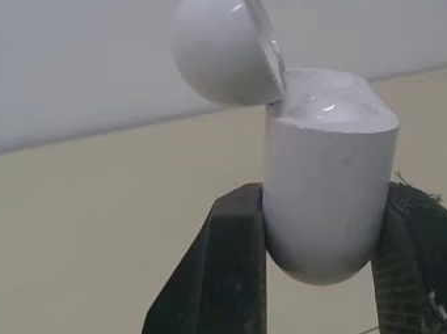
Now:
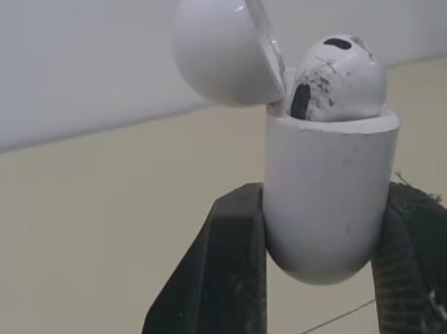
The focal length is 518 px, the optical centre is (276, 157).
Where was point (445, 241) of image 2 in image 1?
on the gripper
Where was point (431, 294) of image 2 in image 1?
on the gripper
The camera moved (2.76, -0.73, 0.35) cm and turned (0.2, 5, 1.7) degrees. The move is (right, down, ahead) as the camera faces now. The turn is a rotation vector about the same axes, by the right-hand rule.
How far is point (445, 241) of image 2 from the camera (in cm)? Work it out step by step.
In image 1: it moves with the camera, so can't triangulate
Estimated depth ≈ 7.1 cm
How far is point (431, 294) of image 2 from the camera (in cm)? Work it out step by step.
In image 1: it moves with the camera, so can't triangulate
Estimated depth ≈ 6.4 cm
